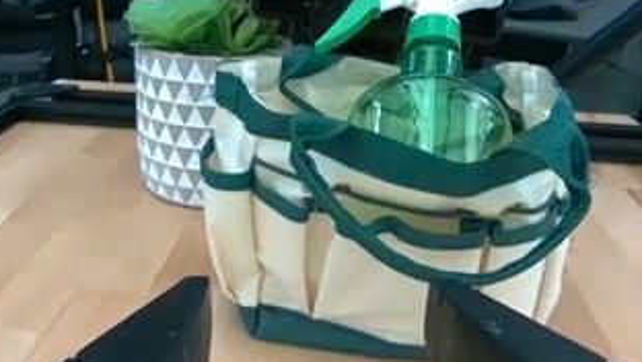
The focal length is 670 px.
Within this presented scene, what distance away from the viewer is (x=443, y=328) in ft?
0.327

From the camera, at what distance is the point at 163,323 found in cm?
8.3

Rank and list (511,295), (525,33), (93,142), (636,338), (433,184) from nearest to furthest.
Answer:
1. (433,184)
2. (511,295)
3. (636,338)
4. (93,142)
5. (525,33)

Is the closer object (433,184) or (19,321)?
(433,184)

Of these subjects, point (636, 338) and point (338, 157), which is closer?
point (338, 157)

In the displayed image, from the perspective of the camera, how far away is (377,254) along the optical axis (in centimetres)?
31.1

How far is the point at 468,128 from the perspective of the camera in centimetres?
32.0

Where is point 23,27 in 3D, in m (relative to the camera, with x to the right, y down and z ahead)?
(-1.011, -0.521, 2.174)

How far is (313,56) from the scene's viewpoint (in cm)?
38.9

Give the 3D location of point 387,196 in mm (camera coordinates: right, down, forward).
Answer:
(31, 8, 324)

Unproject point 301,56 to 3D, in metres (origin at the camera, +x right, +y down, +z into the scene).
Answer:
(-0.012, -0.072, 0.388)

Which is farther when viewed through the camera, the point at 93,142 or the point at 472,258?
the point at 93,142

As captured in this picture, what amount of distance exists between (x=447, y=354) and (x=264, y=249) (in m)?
0.264

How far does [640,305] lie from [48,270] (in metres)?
0.394

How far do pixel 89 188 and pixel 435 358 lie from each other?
50.8 cm

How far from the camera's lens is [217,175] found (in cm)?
34.2

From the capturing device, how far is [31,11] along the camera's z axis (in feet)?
6.170

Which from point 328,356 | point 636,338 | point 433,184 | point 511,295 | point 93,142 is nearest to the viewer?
point 433,184

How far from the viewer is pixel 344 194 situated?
324 mm

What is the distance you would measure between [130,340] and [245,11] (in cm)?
48.3

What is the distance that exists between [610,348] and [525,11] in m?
0.780

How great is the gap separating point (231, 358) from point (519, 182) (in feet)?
0.590

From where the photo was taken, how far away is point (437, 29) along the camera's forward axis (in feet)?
1.151
